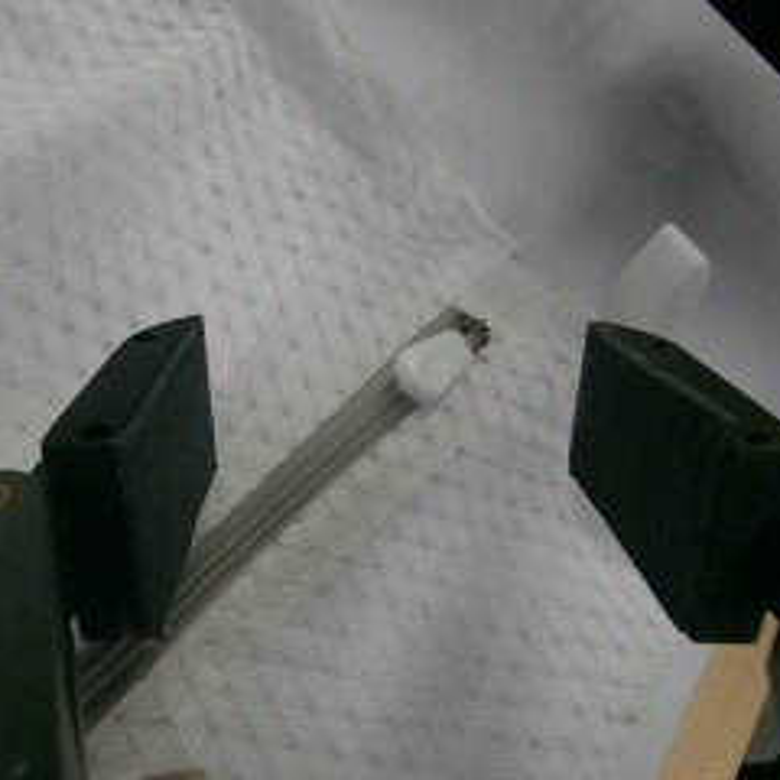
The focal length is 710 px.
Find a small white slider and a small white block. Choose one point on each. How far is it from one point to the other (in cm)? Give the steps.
Small white slider: at (433, 368), depth ≈ 15.2 cm
Small white block: at (658, 274), depth ≈ 15.3 cm
Offset across the image ≈ 5.3 cm
Depth offset = 15.3 − 15.2 = 0.1 cm
Distance = √(offset across the image² + depth offset²) = √(5.3² + 0.1²) = 5.3 cm
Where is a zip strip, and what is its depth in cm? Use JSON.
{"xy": [310, 466], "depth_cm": 13.7}
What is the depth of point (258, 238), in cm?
15.3
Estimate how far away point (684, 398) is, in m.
0.085
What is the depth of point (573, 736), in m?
0.136
